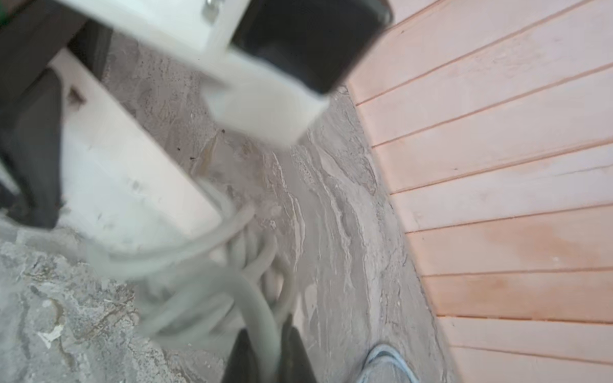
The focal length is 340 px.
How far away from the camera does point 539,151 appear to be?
17.95 inches

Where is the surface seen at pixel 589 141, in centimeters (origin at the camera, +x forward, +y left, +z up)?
(42.6, -32.0, 5.7)

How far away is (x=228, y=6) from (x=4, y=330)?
24.4cm

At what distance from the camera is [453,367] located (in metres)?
0.568

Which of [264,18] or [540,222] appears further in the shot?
[540,222]

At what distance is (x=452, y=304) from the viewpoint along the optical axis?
586 mm

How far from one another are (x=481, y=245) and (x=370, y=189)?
0.580 feet

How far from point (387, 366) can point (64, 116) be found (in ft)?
1.513

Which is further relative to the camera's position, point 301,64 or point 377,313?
point 377,313

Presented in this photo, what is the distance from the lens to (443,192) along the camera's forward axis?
539 mm

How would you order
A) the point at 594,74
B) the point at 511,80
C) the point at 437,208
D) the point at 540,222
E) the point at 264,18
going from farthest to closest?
the point at 437,208 → the point at 540,222 → the point at 511,80 → the point at 594,74 → the point at 264,18

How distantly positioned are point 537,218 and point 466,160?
0.346 ft

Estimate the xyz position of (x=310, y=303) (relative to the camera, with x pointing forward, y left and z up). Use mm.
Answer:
(385, -1, -110)

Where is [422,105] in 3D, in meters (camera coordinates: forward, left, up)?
(0.510, -0.165, 0.119)

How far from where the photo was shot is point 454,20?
0.449m

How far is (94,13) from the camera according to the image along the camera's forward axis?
0.068m

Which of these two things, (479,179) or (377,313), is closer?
(377,313)

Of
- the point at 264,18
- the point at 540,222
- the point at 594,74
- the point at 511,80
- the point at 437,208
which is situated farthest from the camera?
the point at 437,208

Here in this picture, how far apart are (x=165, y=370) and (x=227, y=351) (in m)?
0.054

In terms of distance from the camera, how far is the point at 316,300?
394mm

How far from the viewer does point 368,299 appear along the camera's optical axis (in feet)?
1.498

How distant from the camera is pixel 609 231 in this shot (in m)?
0.447

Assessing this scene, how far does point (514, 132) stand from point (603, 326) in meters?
0.244
